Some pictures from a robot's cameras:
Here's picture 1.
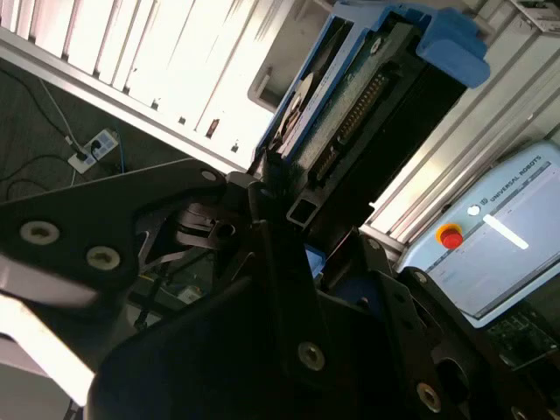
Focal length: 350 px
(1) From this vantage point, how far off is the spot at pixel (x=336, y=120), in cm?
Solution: around 11.4 cm
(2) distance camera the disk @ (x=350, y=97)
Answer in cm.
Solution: around 11.2 cm
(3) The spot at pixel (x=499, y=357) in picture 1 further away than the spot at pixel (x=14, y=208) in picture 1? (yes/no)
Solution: yes
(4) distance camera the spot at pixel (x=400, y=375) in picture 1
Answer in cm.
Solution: around 7.1 cm
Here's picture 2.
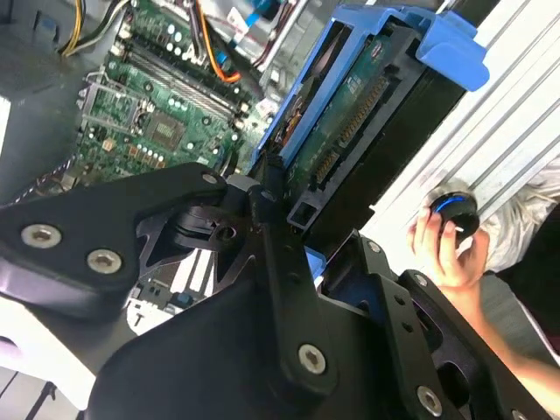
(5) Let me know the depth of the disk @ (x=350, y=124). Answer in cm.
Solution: around 10.8 cm
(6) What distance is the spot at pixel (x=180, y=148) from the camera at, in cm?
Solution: around 43.6 cm
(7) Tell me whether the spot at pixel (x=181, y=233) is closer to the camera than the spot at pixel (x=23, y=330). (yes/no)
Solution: no
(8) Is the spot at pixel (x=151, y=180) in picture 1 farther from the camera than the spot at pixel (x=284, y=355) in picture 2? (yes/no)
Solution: yes
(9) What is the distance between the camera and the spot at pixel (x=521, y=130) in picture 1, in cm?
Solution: around 46.7 cm
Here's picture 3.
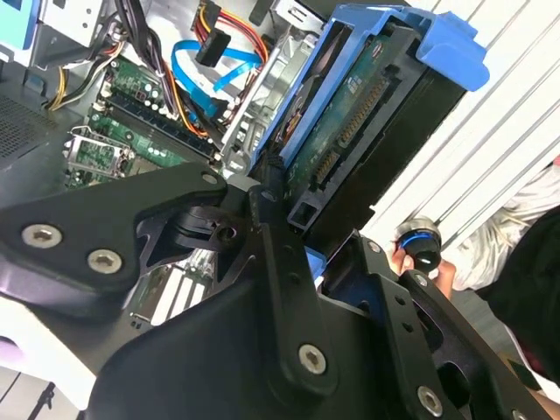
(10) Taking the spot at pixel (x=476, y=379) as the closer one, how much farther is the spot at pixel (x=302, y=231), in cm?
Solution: around 3.5 cm
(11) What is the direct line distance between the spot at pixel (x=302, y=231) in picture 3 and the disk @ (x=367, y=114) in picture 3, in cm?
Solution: around 4.5 cm
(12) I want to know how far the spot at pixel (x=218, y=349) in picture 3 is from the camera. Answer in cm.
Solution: around 6.5 cm
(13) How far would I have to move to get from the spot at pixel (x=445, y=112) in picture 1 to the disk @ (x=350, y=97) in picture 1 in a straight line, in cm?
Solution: around 2.9 cm
